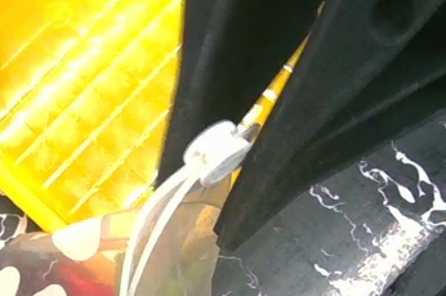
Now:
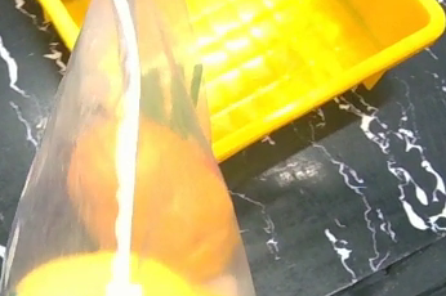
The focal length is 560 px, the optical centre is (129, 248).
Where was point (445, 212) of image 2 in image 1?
[436, 205]
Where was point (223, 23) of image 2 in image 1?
[133, 59]
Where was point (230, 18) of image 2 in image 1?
[138, 51]
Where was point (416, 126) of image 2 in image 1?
hidden
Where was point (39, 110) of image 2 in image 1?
out of view
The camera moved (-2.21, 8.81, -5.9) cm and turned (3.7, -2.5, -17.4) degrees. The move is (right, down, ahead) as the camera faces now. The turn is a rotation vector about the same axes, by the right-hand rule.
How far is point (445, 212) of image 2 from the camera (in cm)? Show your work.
Same point in image 1: (436, 205)
Lens distortion: small
Without the rotation = (436, 205) rotated by (-3.7, 2.5, 17.4) degrees = (462, 340)
Disparity in y = 340 − 212 = 128 px
Pixels from centre = 340 − 248 = 92 px
Depth = (focal length × move down − pixels from centre × move ahead) / disparity = (560 × 8.81 − 92 × (-5.9)) / 128 = (4933.6 − (-542.8)) / 128 = 5476.4 / 128 = 42.8 cm
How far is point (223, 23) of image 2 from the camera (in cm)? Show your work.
Same point in image 1: (133, 59)
Lens distortion: small
Without the rotation = (133, 59) rotated by (-3.7, 2.5, 17.4) degrees = (207, 111)
Disparity in y = 111 − 23 = 88 px
Pixels from centre = 111 − 248 = -137 px
Depth = (focal length × move down − pixels from centre × move ahead) / disparity = (560 × 8.81 − (-137) × (-5.9)) / 88 = (4933.6 − 808.3) / 88 = 4125.3 / 88 = 46.9 cm
